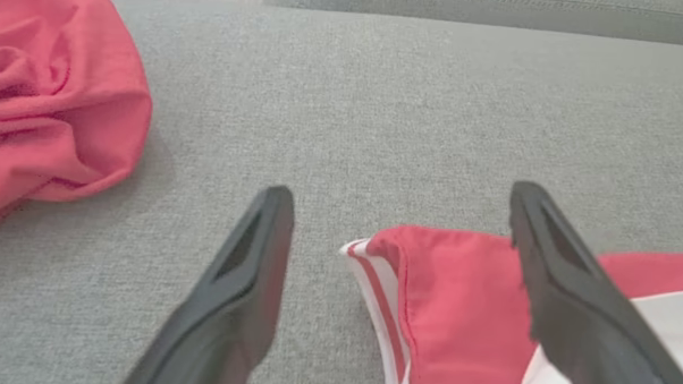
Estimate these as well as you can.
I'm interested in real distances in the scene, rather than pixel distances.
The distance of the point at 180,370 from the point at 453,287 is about 12.0 cm.
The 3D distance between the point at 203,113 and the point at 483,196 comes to 15.0 cm.
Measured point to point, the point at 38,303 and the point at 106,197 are 5.3 cm apart.
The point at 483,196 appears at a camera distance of 25.6 cm.
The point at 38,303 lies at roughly 21.0 cm from the camera.
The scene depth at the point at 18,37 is 26.2 cm.
